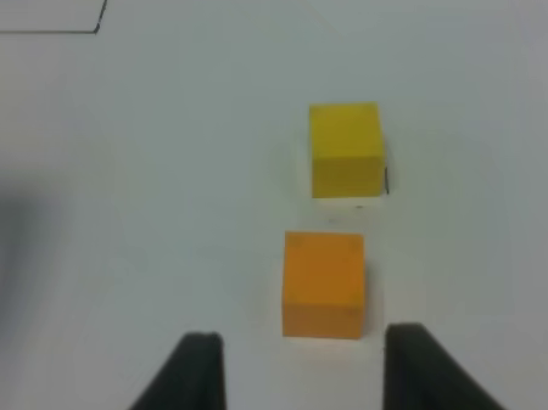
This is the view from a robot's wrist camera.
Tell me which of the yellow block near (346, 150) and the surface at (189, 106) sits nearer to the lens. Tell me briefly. Should be the yellow block near (346, 150).
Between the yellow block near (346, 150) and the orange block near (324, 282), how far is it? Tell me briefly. That's roughly 8.4 cm.
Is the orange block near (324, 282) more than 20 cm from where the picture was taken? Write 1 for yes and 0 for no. 1
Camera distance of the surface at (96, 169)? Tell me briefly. It's roughly 44.9 cm from the lens.
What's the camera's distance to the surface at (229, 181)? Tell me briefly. 44.3 cm from the camera.
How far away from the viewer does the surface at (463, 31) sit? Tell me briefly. Estimated at 51.9 cm.
